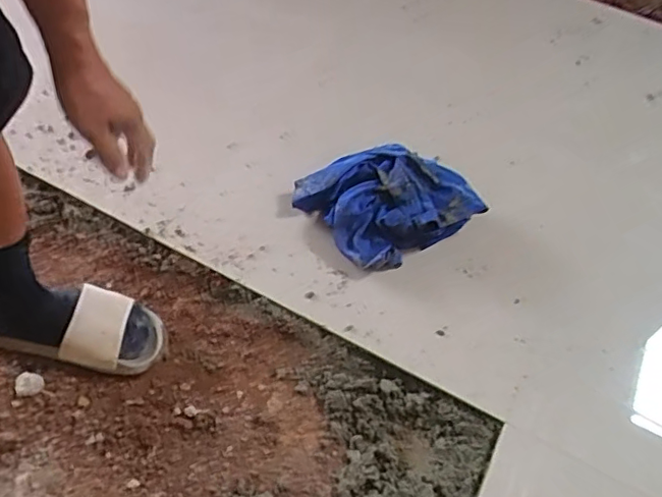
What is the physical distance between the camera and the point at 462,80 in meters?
1.442

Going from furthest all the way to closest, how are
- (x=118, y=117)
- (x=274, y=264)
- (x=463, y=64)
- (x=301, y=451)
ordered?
(x=463, y=64), (x=274, y=264), (x=301, y=451), (x=118, y=117)

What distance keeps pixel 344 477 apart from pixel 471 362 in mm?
242

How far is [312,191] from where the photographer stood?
3.146 ft

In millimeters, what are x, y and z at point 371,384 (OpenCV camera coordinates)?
(58, 196, 824)

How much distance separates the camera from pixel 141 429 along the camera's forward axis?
0.764 m

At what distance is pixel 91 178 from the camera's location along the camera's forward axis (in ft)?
3.208

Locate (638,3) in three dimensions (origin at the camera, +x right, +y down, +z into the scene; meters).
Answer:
(0.932, -0.743, 1.738)

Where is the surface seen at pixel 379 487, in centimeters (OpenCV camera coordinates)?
(6.3, 30.9, 74.0)

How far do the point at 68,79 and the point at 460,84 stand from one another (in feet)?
3.688

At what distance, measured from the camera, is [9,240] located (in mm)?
679

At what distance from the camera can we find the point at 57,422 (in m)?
0.773

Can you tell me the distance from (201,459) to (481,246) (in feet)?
1.787

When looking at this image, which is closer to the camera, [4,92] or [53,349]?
[4,92]

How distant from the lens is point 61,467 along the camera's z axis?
74.3cm

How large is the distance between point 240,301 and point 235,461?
0.235 meters

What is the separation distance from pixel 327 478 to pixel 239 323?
260 mm

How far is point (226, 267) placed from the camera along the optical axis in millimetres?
900

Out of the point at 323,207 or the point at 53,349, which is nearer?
the point at 53,349

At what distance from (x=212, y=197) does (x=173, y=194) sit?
6.5 cm

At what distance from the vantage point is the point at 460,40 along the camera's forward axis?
147.1cm

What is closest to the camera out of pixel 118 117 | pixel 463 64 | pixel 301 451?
pixel 118 117

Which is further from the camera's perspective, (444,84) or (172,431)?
(444,84)
